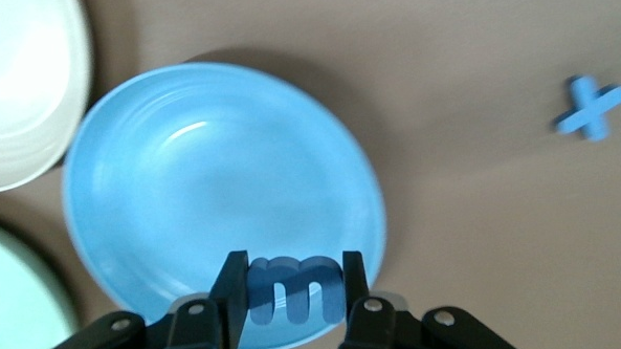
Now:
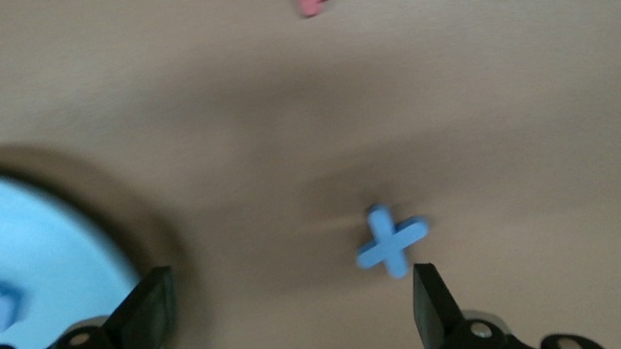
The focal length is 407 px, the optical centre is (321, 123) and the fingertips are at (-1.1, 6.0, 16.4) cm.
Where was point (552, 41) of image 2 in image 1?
out of view
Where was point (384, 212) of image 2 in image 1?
[587, 79]
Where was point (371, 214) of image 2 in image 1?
[574, 82]
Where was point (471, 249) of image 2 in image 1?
out of view
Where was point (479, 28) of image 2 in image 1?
out of view
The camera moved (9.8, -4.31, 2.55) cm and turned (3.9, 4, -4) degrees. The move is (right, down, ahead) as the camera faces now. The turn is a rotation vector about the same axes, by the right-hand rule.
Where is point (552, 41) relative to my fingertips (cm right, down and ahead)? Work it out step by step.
In image 1: out of view, so can't triangulate
Depth by eye: about 18.0 cm
Right of the camera = (x - centre x) * depth / focal length = (552 - 321) * 18.0 / 407 = 10.2 cm
Down from the camera = (y - centre y) * depth / focal length = (41 - 123) * 18.0 / 407 = -3.6 cm
Offset = (right, down, depth) - fingertips = (10.2, -3.6, 18.0) - (-1.1, 6.0, 16.4) = (11.3, -9.6, 1.6) cm
If I closed now, would that point be between the fingertips? no
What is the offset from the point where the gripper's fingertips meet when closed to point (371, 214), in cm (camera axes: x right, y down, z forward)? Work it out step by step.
In image 1: (574, 82)
Lens distortion: small
Without the rotation = (574, 82) rotated by (-3.9, -4, 4) degrees = (537, 127)
Disparity in x = 537 - 371 = 166 px
Pixels from centre = 537 - 321 = 216 px
Depth = (focal length * move right - pixels from centre * move ahead) / disparity = (407 * 9.8 - 216 * 2.55) / 166 = (3988.6 - 550.8) / 166 = 3437.8 / 166 = 20.7 cm
Right of the camera = (x - centre x) * depth / focal length = (371 - 321) * 20.7 / 407 = 2.5 cm
Down from the camera = (y - centre y) * depth / focal length = (214 - 123) * 20.7 / 407 = 4.6 cm
Offset = (right, down, depth) - fingertips = (2.5, 4.6, 20.7) - (-1.1, 6.0, 16.4) = (3.6, -1.4, 4.3) cm
If I closed now, would that point be between the fingertips? no
